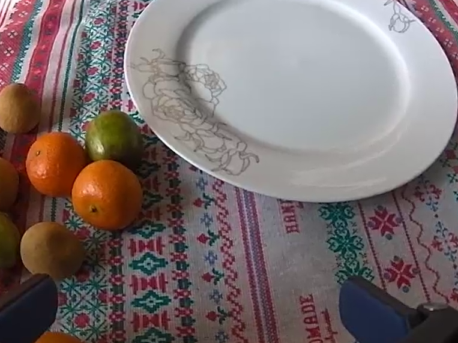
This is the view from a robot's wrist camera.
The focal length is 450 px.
Hey, how wide's the orange located at (105, 196)? Answer in a sentence.
Side to side, the width of the orange located at (105, 196) is about 3.2 cm.
Can you tell me which is farther away, the orange located at (105, 196) or the white plate located at (292, 80)? Answer in a sentence.
Seen from the camera, of the orange located at (105, 196) and the white plate located at (292, 80) the further one is the white plate.
distance the white plate located at (292, 80) and the orange located at (105, 196)
Answer in a sentence.
Taking depth into account, the white plate located at (292, 80) and the orange located at (105, 196) are 13.4 cm apart.
